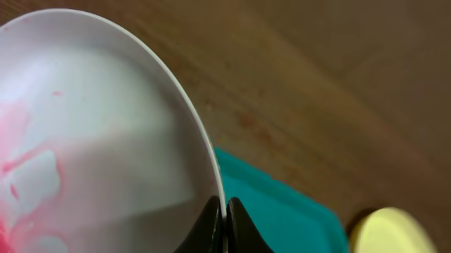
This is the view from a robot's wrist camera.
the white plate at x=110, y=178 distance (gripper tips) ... 6.4 cm
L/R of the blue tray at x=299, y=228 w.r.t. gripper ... right
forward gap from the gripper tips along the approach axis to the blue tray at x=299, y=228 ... 11.2 cm
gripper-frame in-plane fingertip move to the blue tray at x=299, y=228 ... 8.4 cm to the right and 13.8 cm down
